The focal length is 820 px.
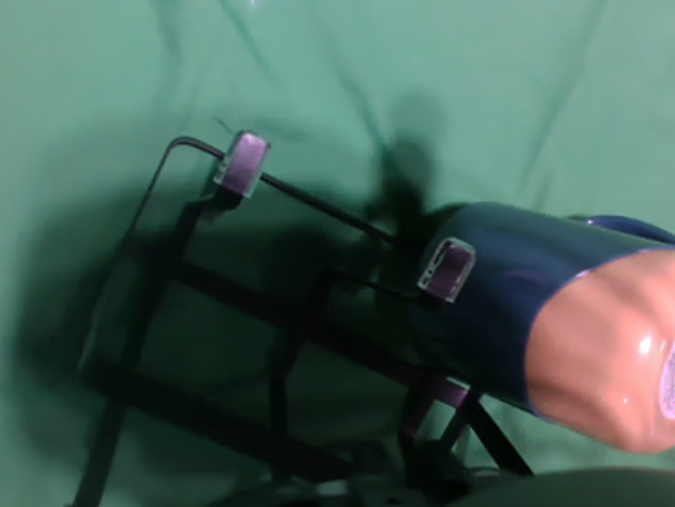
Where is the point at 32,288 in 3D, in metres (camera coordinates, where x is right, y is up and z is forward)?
(-0.152, -0.017, 0.402)

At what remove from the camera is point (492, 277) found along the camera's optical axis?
34.0 cm

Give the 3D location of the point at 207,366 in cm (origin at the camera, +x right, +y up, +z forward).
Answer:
(-6.7, -5.9, 42.5)

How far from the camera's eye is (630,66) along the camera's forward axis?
0.423 meters

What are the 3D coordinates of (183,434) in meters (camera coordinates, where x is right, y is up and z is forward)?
(-0.081, -0.096, 0.432)

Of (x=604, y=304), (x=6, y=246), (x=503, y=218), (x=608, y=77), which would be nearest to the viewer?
(x=604, y=304)

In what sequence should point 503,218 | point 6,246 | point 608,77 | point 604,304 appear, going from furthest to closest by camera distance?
point 608,77 → point 6,246 → point 503,218 → point 604,304

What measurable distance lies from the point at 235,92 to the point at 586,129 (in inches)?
6.91

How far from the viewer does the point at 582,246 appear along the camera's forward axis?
0.330 meters

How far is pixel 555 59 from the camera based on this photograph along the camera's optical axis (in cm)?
41.7

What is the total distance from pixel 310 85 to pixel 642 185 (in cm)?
17.8

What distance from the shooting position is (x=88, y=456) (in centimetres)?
42.6

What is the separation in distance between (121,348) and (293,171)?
12.6 centimetres

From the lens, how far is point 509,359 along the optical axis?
12.96 inches

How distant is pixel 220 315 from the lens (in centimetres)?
42.0

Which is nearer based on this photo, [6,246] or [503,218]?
[503,218]

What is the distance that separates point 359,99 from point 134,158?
0.113 metres

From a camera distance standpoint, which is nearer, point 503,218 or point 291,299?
point 503,218

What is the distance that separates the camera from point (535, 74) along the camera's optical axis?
1.366 feet

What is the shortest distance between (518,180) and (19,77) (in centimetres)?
24.9

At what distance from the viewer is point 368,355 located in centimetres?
43.8

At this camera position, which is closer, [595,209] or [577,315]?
[577,315]

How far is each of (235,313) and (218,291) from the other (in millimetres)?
15
